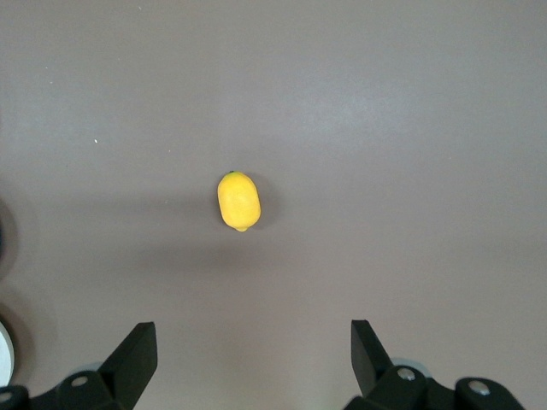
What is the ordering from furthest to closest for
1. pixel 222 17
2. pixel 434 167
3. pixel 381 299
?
pixel 381 299 > pixel 434 167 > pixel 222 17

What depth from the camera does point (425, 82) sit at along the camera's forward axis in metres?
0.497

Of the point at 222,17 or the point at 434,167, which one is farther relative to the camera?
the point at 434,167

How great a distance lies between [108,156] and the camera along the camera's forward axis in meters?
0.526

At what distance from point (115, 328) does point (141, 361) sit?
52.4 cm

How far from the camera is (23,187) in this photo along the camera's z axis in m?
0.536

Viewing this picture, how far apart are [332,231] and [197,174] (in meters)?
0.236

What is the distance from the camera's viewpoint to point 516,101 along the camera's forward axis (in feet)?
1.638

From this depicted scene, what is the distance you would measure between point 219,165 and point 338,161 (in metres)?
0.188

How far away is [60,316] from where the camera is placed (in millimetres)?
576

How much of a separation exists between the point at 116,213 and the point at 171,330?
0.224 m

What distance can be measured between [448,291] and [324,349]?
0.234 metres

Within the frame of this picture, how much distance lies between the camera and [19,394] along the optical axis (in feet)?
0.317

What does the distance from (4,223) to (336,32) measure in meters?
0.616

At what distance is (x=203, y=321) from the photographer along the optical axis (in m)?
0.574

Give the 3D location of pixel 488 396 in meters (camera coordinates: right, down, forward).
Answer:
(0.059, 0.053, 0.091)

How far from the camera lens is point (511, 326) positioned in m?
0.565

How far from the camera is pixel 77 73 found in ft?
1.653

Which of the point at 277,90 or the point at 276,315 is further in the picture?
the point at 276,315

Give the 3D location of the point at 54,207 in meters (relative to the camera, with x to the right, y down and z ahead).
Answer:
(-0.366, 0.003, 0.542)

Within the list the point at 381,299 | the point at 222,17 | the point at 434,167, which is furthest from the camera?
the point at 381,299

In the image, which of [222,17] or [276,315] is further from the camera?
[276,315]

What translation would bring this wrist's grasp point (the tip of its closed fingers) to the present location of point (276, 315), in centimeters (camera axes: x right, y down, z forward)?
(1.2, 12.9, 40.6)

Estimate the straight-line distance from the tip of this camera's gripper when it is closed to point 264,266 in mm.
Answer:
393

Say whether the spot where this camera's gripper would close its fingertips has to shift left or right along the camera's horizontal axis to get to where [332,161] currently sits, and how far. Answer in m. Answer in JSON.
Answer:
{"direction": "right", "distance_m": 0.099}

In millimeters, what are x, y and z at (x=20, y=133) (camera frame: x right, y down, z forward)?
(-405, -116, 521)

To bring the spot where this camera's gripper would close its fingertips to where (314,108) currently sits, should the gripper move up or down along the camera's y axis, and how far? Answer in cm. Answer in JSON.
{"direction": "up", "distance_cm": 21.1}
